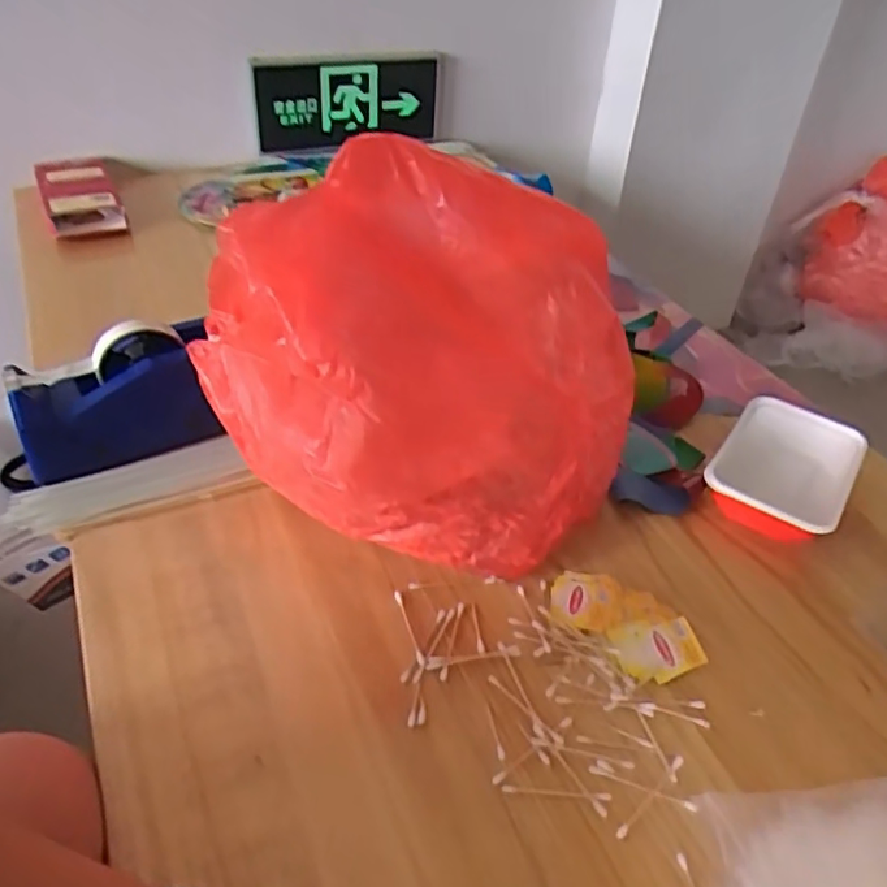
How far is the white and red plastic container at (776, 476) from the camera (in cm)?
71.5
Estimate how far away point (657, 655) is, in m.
0.564
